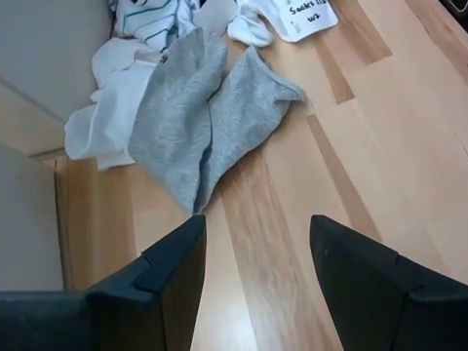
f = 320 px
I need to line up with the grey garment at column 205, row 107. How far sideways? Left: 3.2 cm
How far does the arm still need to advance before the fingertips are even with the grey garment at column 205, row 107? Approximately 20.5 cm
